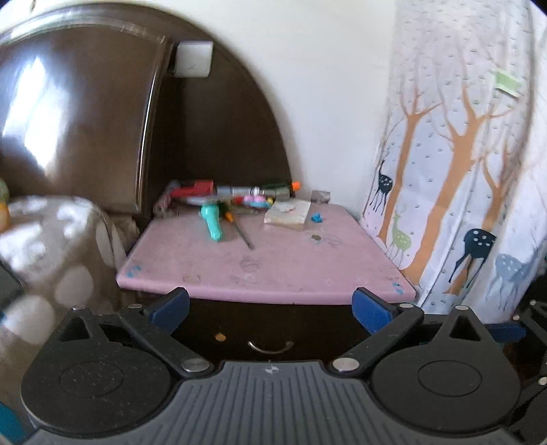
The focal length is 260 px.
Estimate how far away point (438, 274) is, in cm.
37.2
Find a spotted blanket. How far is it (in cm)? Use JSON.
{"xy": [51, 246], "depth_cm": 28.9}
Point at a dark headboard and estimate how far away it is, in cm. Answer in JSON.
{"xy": [85, 113], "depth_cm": 38.8}
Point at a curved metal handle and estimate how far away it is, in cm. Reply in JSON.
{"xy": [271, 352], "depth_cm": 39.9}
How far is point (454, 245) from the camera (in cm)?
35.1
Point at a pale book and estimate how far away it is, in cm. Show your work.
Position in the image: (287, 213)
Edges: (268, 209), (307, 216)
Apparent size = √((307 − 268)² + (216 − 209)²) = 40 px
Physical size ≈ 8.6 cm
Distance from the camera = focal length × physical size ÷ apparent size = 260 × 8.6 ÷ 40 = 55.9 cm
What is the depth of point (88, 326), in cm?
6.9
